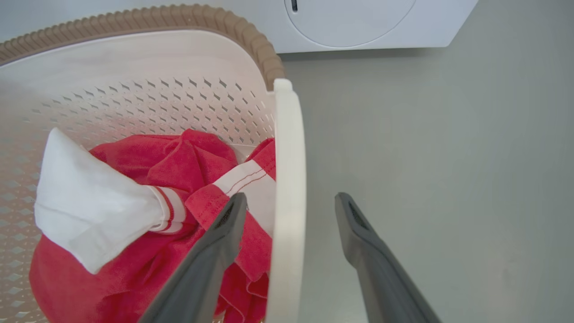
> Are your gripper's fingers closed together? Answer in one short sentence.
No, there is a gap between the fingers.
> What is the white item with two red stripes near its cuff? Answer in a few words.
A white sock, it seems
> Need the closer of the surface at (503,257) and the surface at (397,279) to the camera.
surface at (397,279)
> The white washing machine located at (358,22) and the surface at (505,150): distance (millimetres)?
214
> How far does the white washing machine located at (358,22) lie from the point of view of this shot (millimetres)?
245
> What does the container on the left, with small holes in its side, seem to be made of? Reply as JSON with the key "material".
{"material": "plastic"}
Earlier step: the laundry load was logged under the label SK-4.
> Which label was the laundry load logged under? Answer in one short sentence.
The laundry load was logged under the label SK-4.
